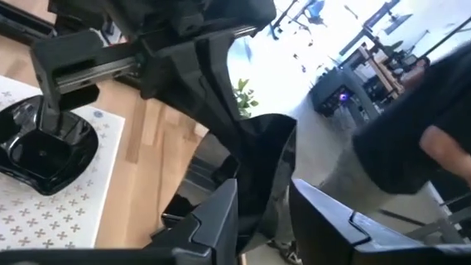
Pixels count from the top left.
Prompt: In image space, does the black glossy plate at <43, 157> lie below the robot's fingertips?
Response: No

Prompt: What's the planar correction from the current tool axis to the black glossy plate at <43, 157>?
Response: 18.9 cm left / 3.6 cm down

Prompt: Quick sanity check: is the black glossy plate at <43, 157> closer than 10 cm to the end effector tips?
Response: No

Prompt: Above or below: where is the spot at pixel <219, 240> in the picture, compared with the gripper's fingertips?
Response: Below

